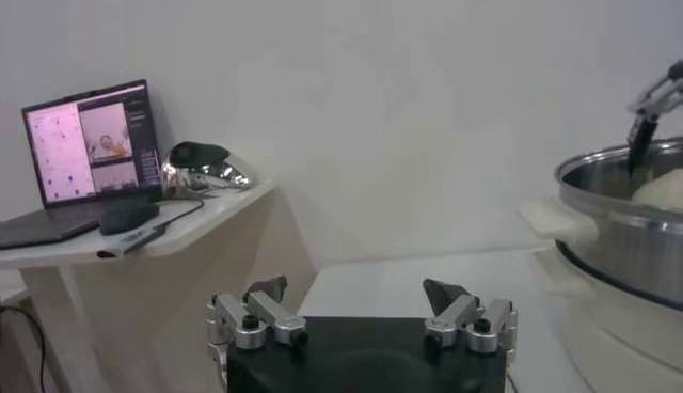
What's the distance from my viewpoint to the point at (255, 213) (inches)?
31.1 inches.

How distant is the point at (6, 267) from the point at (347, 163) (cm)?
56.5 centimeters.

